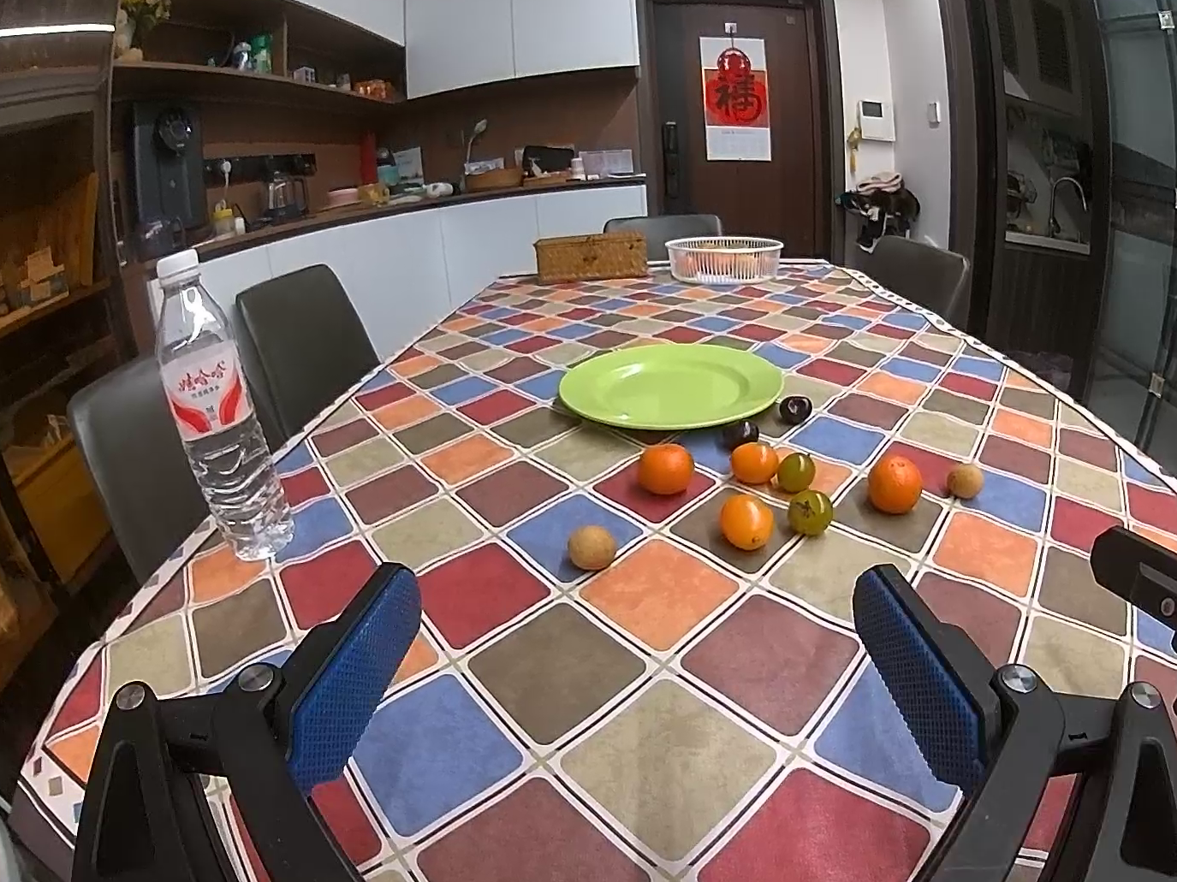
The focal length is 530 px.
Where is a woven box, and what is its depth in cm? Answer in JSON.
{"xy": [579, 255], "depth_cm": 112.4}
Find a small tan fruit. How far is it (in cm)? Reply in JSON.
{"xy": [592, 548], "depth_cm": 28.7}
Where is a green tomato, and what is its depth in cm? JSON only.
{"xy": [811, 510], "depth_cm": 30.0}
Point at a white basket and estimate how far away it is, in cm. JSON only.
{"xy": [735, 259], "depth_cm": 101.4}
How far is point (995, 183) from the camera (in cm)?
157.4
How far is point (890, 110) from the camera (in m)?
2.020
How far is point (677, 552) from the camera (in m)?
0.304
